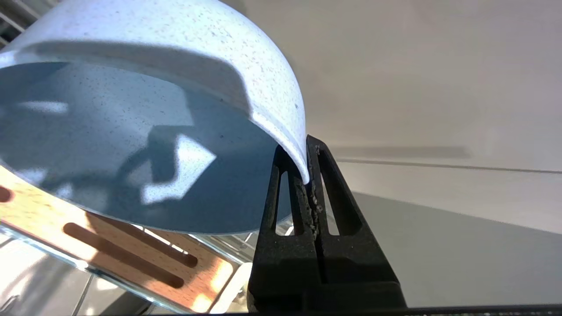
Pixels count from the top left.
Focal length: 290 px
distance camera the point at [30, 145]
Reply in plain English. I'd estimate 13.0 cm.
From where this photo was taken, how far away is the point at [44, 156]? Reply in plain English. Roughly 13.7 cm.
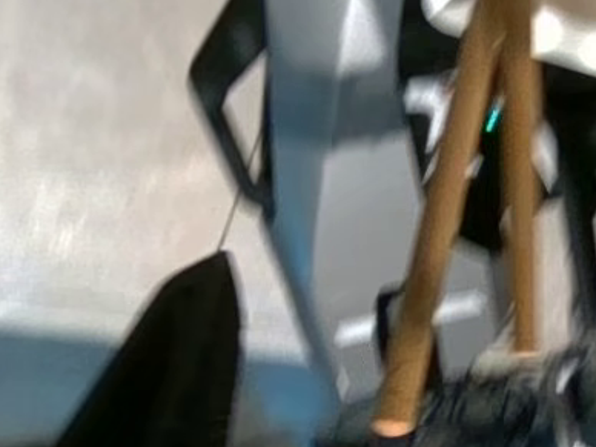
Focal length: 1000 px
distance camera the point at [354, 231]
Reply in plain English. I'd estimate 75.1 cm.
From where this photo was taken, how far away is the point at [334, 240]? Reply in plain English. Roughly 75.9 cm.
